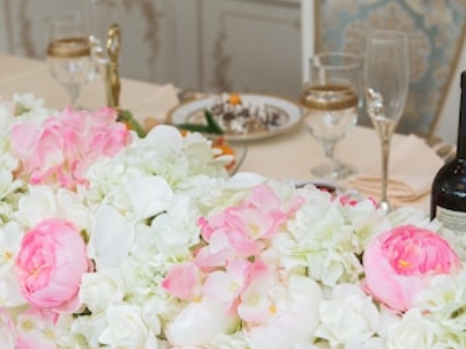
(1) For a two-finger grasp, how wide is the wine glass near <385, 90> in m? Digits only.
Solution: 0.05
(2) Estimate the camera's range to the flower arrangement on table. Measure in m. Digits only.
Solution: 1.62
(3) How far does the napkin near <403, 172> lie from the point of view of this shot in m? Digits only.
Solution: 2.26
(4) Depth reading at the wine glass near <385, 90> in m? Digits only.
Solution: 2.06
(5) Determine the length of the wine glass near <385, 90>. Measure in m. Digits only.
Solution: 0.22
